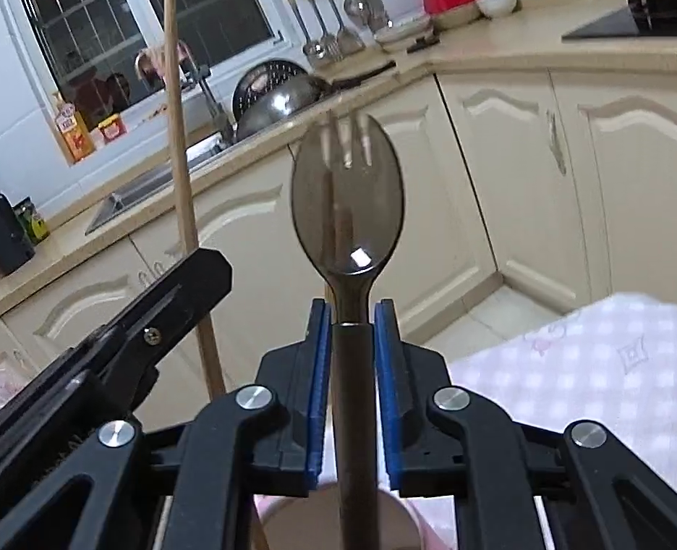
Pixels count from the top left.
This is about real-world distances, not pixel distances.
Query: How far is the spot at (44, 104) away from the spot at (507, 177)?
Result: Approx. 150.8 centimeters.
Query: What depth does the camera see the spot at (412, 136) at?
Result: Approx. 111.9 centimeters.
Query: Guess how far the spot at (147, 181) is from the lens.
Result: Approx. 128.0 centimeters.
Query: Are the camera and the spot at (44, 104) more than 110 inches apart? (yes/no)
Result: No.
